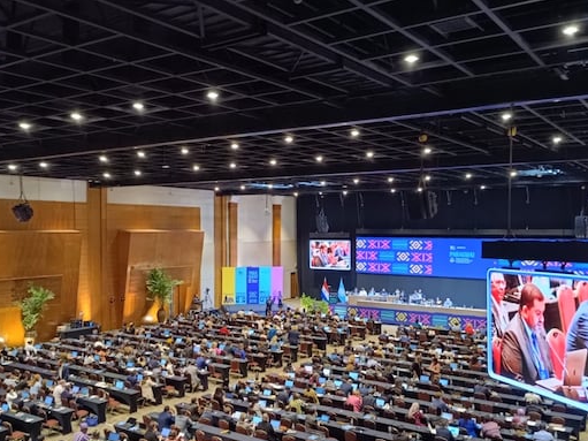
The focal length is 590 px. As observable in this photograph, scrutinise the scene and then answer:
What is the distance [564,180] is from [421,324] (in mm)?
10103

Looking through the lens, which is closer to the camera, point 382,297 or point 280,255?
point 382,297

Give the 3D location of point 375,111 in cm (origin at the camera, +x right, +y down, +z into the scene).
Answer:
(152, -204, 1141)

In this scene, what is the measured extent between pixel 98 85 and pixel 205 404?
9147mm

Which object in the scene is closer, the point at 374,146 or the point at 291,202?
the point at 374,146

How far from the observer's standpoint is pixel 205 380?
63.9 feet

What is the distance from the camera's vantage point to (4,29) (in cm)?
756

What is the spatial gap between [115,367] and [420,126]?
12951mm

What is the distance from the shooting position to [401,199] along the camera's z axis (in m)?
38.3

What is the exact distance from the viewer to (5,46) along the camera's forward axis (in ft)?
28.8

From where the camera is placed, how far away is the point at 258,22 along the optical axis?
7861 millimetres

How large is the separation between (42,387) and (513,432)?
12869mm

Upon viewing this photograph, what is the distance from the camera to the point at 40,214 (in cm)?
2703

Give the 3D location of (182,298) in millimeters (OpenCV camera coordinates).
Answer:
(-6565, 4602, 33983)

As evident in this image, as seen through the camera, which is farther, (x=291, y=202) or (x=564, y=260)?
(x=291, y=202)

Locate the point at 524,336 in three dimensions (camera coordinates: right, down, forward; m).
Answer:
(3.50, 1.79, 9.22)

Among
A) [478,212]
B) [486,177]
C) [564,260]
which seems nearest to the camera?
[564,260]

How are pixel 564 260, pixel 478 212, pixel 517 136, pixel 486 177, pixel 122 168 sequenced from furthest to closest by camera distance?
1. pixel 478 212
2. pixel 486 177
3. pixel 122 168
4. pixel 517 136
5. pixel 564 260

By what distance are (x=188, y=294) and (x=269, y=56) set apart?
26.0 m

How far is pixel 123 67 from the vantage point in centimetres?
1023

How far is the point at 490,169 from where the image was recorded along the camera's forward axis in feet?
87.6

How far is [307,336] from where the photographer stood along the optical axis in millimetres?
26799

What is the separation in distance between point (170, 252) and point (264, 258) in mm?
10596
